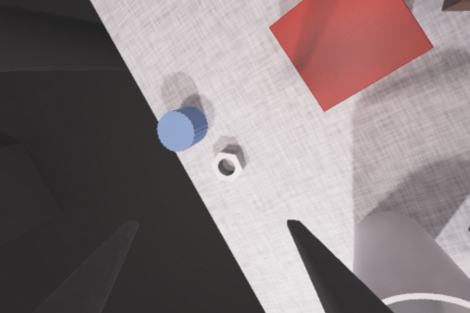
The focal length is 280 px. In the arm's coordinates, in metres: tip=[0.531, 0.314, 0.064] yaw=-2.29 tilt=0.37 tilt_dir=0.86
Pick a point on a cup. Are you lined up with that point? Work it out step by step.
Cup: pixel (411, 274)
Where the gripper would land: (265, 148)
Offset right in the picture ≈ 0.093 m
Offset up in the picture ≈ -0.033 m
Picture right, in the arm's axes = (cos(yaw), sin(yaw)) = (cos(-2.29), sin(-2.29)) = (-0.659, -0.752)
Picture up, in the arm's axes = (-sin(yaw), cos(yaw)) = (0.752, -0.659)
Move = offset right * picture right + offset up * picture up = 0.093 * (-0.659, -0.752) + (-0.033) * (0.752, -0.659) = (-0.086, -0.048) m
Target = tip + move = (0.531, 0.314) + (-0.086, -0.048) = (0.445, 0.266) m
Length of the move = sqrt((-0.086)^2 + (-0.048)^2) = 0.098 m
Lined up (within 0.02 m)? 0.098 >= 0.02, so no
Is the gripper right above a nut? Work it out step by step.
Nut: pixel (221, 167)
Where the gripper would land: (265, 148)
Offset right in the picture ≈ -0.040 m
Offset up in the picture ≈ -0.020 m
Picture right, in the arm's axes = (cos(yaw), sin(yaw)) = (cos(-2.29), sin(-2.29)) = (-0.659, -0.752)
Picture up, in the arm's axes = (-sin(yaw), cos(yaw)) = (0.752, -0.659)
Move = offset right * picture right + offset up * picture up = -0.040 * (-0.659, -0.752) + (-0.020) * (0.752, -0.659) = (0.011, 0.043) m
Target = tip + move = (0.531, 0.314) + (0.011, 0.043) = (0.542, 0.357) m
Length of the move = sqrt(0.011^2 + 0.043^2) = 0.044 m
Lined up (within 0.02 m)? 0.044 >= 0.02, so no
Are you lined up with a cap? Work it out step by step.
Cap: pixel (182, 128)
Where the gripper would land: (265, 148)
Offset right in the picture ≈ -0.065 m
Offset up in the picture ≈ 0.020 m
Picture right, in the arm's axes = (cos(yaw), sin(yaw)) = (cos(-2.29), sin(-2.29)) = (-0.659, -0.752)
Picture up, in the arm's axes = (-sin(yaw), cos(yaw)) = (0.752, -0.659)
Move = offset right * picture right + offset up * picture up = -0.065 * (-0.659, -0.752) + 0.020 * (0.752, -0.659) = (0.058, 0.036) m
Target = tip + move = (0.531, 0.314) + (0.058, 0.036) = (0.589, 0.350) m
Length of the move = sqrt(0.058^2 + 0.036^2) = 0.068 m
Lined up (within 0.02 m)? 0.068 >= 0.02, so no
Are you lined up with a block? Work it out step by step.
Block: pixel (350, 32)
Where the gripper would land: (265, 148)
Offset right in the picture ≈ 0.053 m
Offset up in the picture ≈ 0.087 m
Picture right, in the arm's axes = (cos(yaw), sin(yaw)) = (cos(-2.29), sin(-2.29)) = (-0.659, -0.752)
Picture up, in the arm's axes = (-sin(yaw), cos(yaw)) = (0.752, -0.659)
Move = offset right * picture right + offset up * picture up = 0.053 * (-0.659, -0.752) + 0.087 * (0.752, -0.659) = (0.030, -0.097) m
Target = tip + move = (0.531, 0.314) + (0.030, -0.097) = (0.561, 0.217) m
Length of the move = sqrt(0.030^2 + (-0.097)^2) = 0.102 m
Lined up (within 0.02 m)? 0.102 >= 0.02, so no
